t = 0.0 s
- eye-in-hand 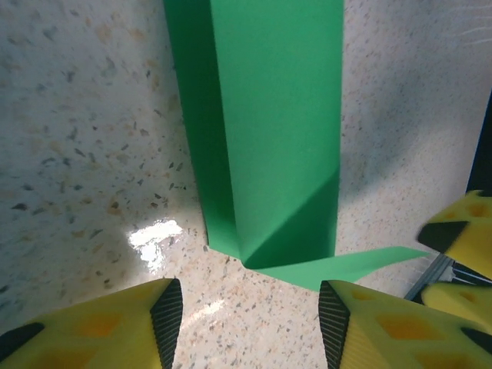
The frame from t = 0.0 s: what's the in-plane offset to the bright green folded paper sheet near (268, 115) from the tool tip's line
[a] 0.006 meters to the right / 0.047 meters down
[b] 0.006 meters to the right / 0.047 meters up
b
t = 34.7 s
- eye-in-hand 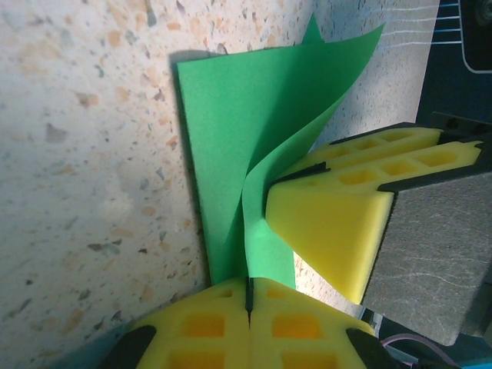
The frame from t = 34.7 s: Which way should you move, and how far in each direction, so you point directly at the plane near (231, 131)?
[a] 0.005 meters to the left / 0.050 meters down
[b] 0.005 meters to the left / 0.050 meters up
b
